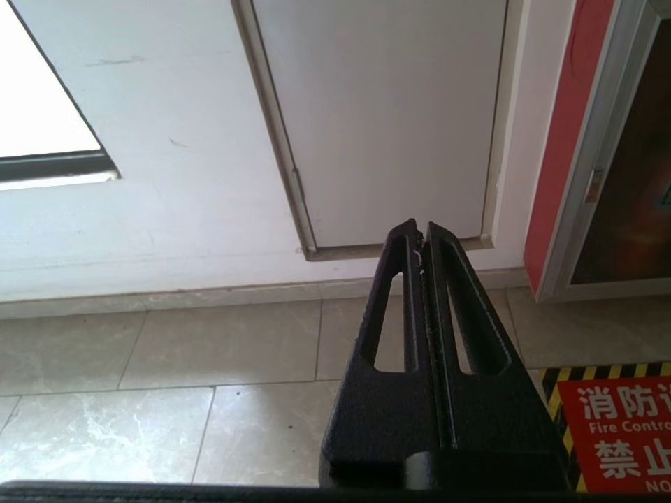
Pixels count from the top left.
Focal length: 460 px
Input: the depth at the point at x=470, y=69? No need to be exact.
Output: 0.99 meters
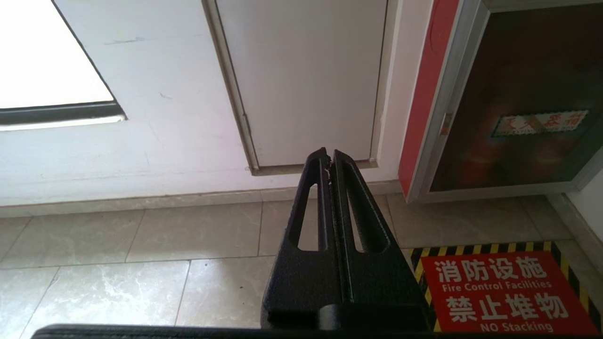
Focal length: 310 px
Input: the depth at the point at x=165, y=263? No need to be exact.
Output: 1.35 meters
